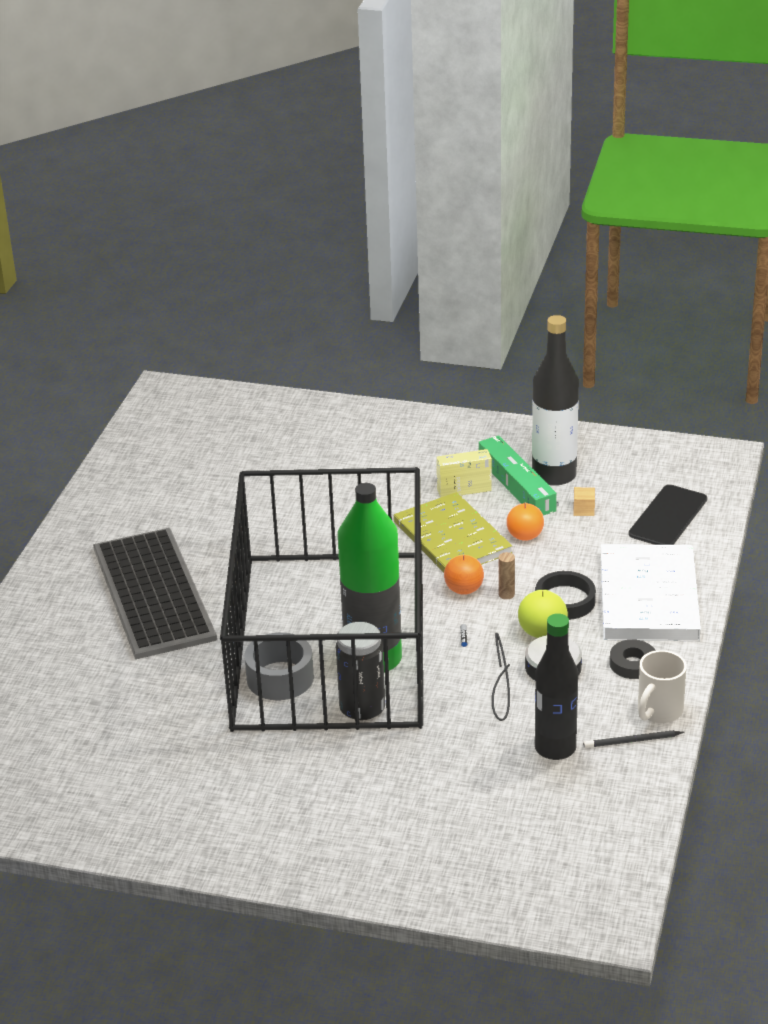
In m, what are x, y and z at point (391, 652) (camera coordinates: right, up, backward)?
(0.011, -0.211, -3.141)

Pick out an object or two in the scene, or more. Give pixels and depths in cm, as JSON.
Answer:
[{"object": "bottle", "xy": [556, 694], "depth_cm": 291.4}, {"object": "box", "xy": [464, 473], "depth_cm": 349.7}]

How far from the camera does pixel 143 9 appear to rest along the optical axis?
6108 millimetres

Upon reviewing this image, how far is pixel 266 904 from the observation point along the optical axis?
277.8 cm

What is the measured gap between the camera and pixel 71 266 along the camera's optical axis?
17.955 ft

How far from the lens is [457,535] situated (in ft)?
11.17

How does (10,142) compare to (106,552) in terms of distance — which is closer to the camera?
(106,552)

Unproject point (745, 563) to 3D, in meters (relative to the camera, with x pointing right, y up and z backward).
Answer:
(0.750, -0.107, -4.342)

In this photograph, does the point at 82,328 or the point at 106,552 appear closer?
the point at 106,552

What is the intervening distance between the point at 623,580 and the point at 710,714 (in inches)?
30.65

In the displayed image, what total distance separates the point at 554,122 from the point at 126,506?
217.2cm

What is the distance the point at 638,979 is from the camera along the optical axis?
2.67 metres

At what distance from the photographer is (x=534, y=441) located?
3513 mm

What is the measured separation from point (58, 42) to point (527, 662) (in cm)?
348.9

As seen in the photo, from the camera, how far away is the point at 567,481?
3540mm

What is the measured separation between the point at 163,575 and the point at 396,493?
1.444 feet

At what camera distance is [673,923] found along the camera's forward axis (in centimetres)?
353.8

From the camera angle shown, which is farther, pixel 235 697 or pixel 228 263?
pixel 228 263
